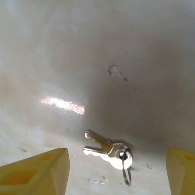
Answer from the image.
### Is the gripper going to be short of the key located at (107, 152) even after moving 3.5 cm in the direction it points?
No.

